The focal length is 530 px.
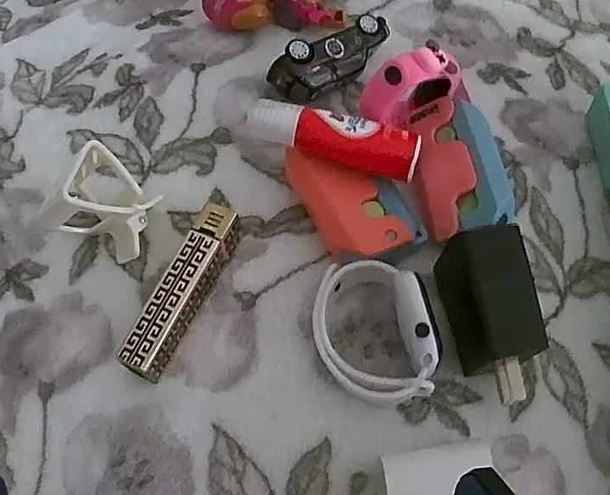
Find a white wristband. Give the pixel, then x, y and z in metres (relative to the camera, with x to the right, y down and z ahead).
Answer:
[375, 332], at (0.030, 0.035, 0.219)

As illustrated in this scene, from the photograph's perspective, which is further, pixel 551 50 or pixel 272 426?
pixel 551 50

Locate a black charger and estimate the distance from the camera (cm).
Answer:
(487, 297), 18.5 cm

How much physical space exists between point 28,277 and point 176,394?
98mm

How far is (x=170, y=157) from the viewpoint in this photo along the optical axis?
0.262 metres

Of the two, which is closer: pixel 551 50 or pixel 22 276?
pixel 22 276

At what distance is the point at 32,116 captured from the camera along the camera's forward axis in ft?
0.923

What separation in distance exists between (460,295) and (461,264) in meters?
0.014

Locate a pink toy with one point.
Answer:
(410, 93)

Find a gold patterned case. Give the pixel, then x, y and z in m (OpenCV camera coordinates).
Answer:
(178, 297), at (-0.051, 0.020, 0.207)

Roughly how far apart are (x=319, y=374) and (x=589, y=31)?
29.4cm

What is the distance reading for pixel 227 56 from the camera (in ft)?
0.966

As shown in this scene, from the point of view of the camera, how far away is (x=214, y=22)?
0.295m

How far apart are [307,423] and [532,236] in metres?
0.139

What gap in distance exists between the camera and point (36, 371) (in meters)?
0.211

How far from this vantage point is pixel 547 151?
10.33 inches

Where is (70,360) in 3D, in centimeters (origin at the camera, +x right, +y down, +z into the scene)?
(-10.4, 4.9, 21.4)

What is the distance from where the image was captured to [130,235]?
0.737 ft

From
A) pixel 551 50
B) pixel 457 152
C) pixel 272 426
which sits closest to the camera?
pixel 272 426

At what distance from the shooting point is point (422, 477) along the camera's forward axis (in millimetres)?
169

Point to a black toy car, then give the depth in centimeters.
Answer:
(329, 58), 25.6 centimeters

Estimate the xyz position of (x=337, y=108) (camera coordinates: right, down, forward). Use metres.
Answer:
(0.018, -0.074, 0.274)

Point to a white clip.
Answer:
(102, 205)
